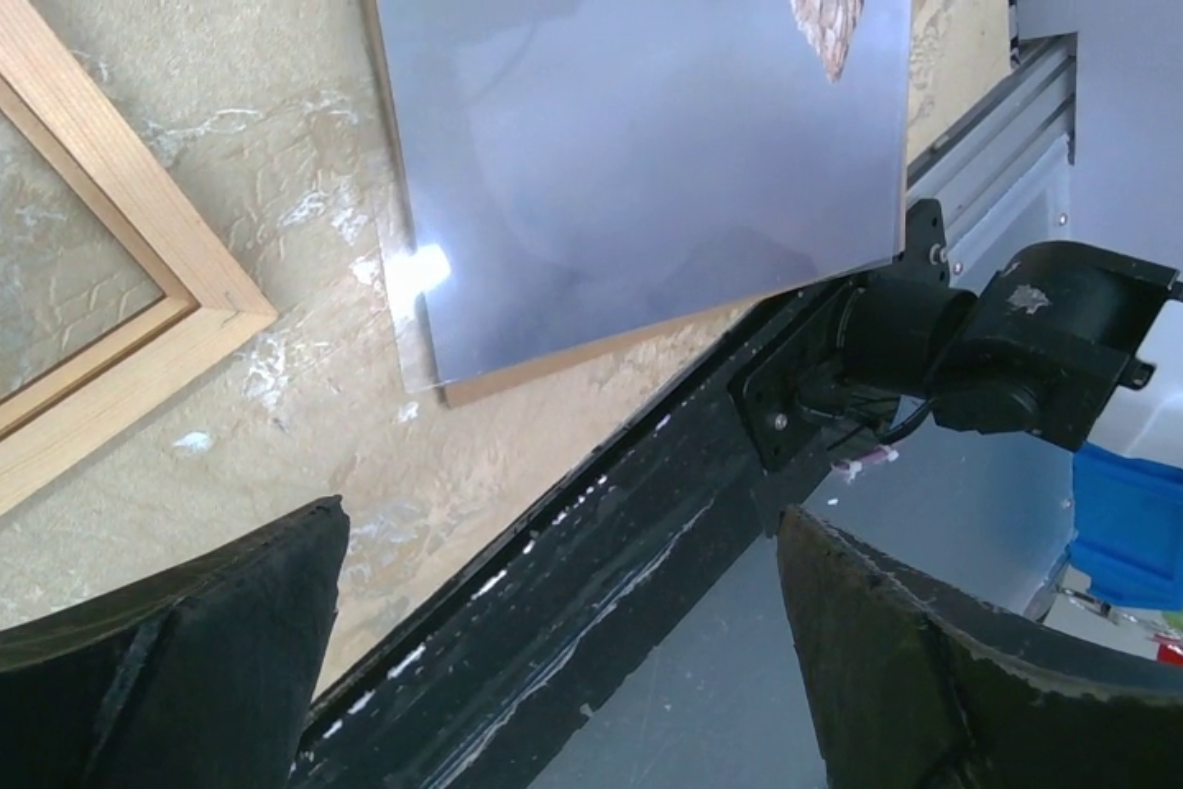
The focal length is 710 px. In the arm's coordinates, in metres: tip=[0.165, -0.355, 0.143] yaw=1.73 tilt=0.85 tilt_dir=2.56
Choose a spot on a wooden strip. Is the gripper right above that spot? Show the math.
Wooden strip: at (35, 452)
Spot straight below the gripper: (351, 397)
Offset right in the image ≈ -0.088 m
Offset up in the image ≈ 0.002 m
Image right, in the arm's axes = (cos(yaw), sin(yaw)) = (cos(1.73), sin(1.73)) = (-0.159, 0.987)
Image up, in the arm's axes = (-sin(yaw), cos(yaw)) = (-0.987, -0.159)
Move = offset right × image right + offset up × image up = -0.088 × (-0.159, 0.987) + 0.002 × (-0.987, -0.159) = (0.012, -0.087) m
New position = tip + move = (0.165, -0.355) + (0.012, -0.087) = (0.177, -0.442) m
Length of the move = √(0.012² + (-0.087)²) = 0.088 m
Lined up (within 0.02 m)? 0.088 ≥ 0.02, so no
